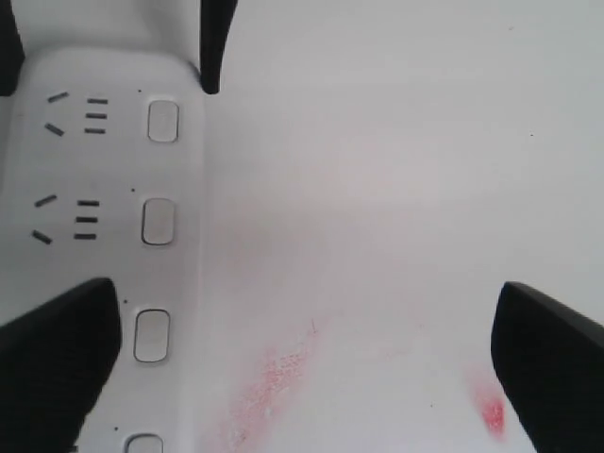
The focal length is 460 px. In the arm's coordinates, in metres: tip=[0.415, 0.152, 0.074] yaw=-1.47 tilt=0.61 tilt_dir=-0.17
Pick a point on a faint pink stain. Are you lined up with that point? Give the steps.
Faint pink stain: pixel (262, 400)
Going straight down, the gripper lands at: (263, 327)
Gap right in the picture ≈ 0.001 m
Gap up in the picture ≈ -0.029 m
Picture right, in the arm's axes = (cos(yaw), sin(yaw)) = (cos(-1.47), sin(-1.47)) = (0.101, -0.995)
Picture up, in the arm's axes = (-sin(yaw), cos(yaw)) = (0.995, 0.101)
Move = gap right * picture right + gap up * picture up = 0.001 * (0.101, -0.995) + (-0.029) * (0.995, 0.101) = (-0.029, -0.004) m
Target = tip + move = (0.415, 0.152) + (-0.029, -0.004) = (0.386, 0.148) m
Distance to move = sqrt((-0.029)^2 + (-0.004)^2) = 0.029 m
Lined up (within 0.02 m)? 0.029 >= 0.02, so no
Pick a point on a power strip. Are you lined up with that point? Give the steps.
Power strip: pixel (101, 188)
Going straight down, the gripper lands at: (263, 327)
Gap right in the picture ≈ -0.067 m
Gap up in the picture ≈ 0.052 m
Picture right, in the arm's axes = (cos(yaw), sin(yaw)) = (cos(-1.47), sin(-1.47)) = (0.101, -0.995)
Picture up, in the arm's axes = (-sin(yaw), cos(yaw)) = (0.995, 0.101)
Move = gap right * picture right + gap up * picture up = -0.067 * (0.101, -0.995) + 0.052 * (0.995, 0.101) = (0.045, 0.072) m
Target = tip + move = (0.415, 0.152) + (0.045, 0.072) = (0.460, 0.224) m
Distance to move = sqrt(0.045^2 + 0.072^2) = 0.085 m
Lined up (within 0.02 m)? 0.085 >= 0.02, so no
